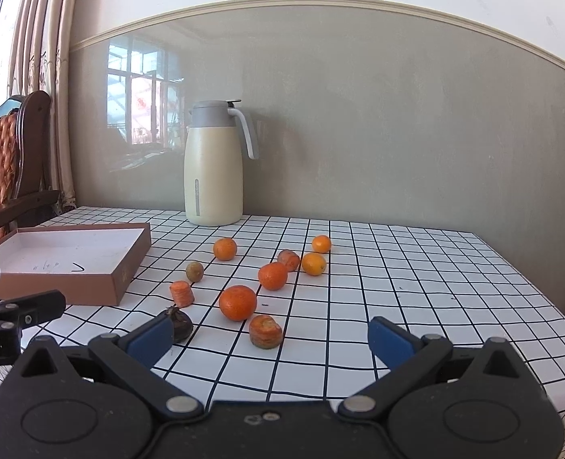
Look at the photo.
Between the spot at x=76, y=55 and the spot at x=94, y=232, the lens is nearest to the spot at x=94, y=232.
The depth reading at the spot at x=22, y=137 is 61.6 centimeters.
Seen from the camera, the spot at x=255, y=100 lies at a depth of 68.6 centimeters.
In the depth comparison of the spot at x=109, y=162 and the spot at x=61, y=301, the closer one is the spot at x=61, y=301.
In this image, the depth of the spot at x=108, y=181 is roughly 80.9 centimeters.
